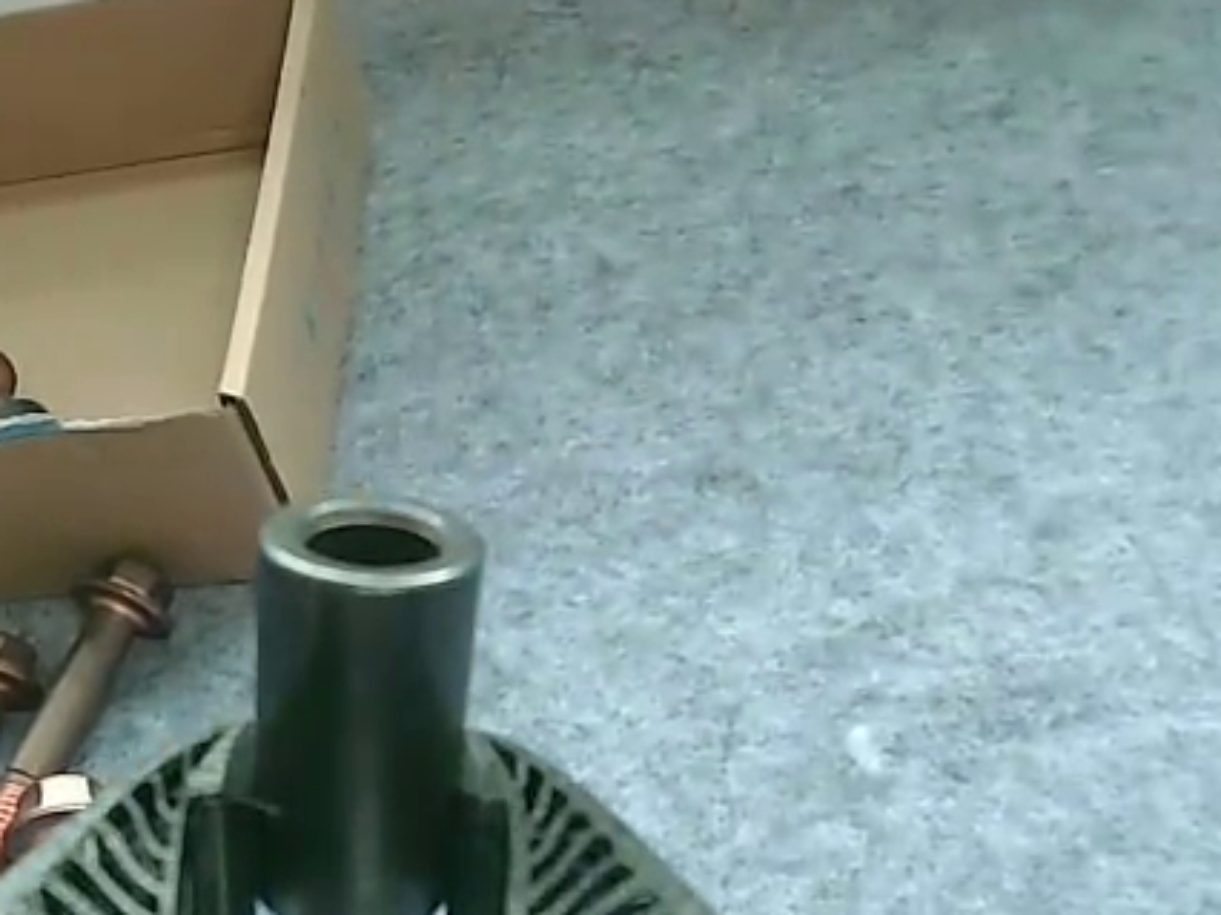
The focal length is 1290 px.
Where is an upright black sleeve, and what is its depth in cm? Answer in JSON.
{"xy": [362, 686], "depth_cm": 10.0}
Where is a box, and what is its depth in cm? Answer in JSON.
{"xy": [55, 285], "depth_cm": 33.5}
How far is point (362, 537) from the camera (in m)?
0.107
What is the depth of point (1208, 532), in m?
0.222
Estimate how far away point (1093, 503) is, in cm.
23.0
